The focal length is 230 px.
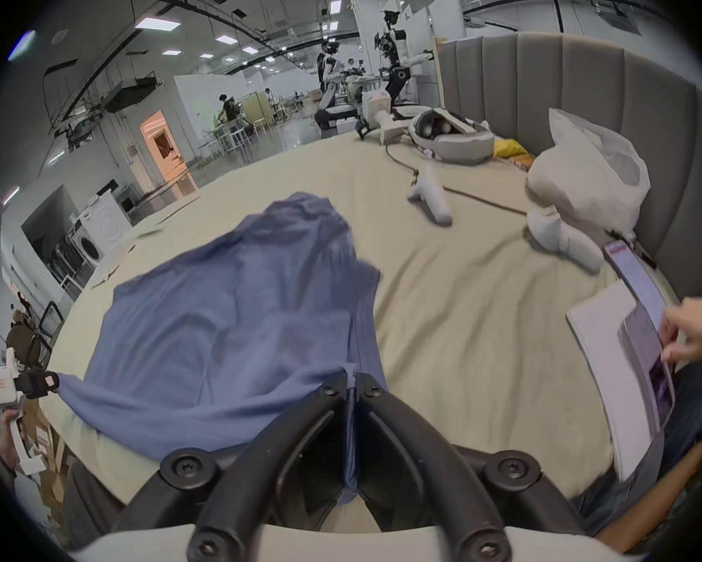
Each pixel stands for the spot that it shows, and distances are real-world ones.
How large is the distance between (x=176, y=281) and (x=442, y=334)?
1.500 ft

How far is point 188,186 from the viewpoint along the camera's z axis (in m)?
3.534

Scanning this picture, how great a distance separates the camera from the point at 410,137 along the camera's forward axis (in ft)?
2.013

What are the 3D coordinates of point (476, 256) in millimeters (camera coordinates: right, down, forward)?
(160, -30, 262)

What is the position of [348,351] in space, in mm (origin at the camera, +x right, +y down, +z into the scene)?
(-2, 66, 211)

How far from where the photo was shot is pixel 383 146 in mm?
619

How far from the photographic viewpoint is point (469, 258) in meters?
0.264

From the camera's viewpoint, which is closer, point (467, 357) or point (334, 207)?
point (467, 357)

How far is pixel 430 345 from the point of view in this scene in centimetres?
20.5

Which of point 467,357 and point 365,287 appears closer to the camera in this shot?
point 467,357

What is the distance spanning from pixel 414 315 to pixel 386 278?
0.201ft

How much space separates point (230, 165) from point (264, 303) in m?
4.421

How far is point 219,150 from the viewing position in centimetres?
492.1

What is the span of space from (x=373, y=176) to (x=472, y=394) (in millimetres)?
453

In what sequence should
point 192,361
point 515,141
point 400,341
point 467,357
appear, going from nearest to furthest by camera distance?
point 467,357, point 400,341, point 192,361, point 515,141

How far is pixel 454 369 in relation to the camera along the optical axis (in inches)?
7.25

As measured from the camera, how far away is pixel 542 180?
29.0cm

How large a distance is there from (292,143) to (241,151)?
180.9 cm

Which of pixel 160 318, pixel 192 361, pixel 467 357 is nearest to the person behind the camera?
pixel 467 357

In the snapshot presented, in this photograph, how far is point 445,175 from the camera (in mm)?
414

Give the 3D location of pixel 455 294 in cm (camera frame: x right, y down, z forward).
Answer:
(11.5, 1.5, 23.5)

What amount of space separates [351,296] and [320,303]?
37 millimetres

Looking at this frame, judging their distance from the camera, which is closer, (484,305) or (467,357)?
(467,357)
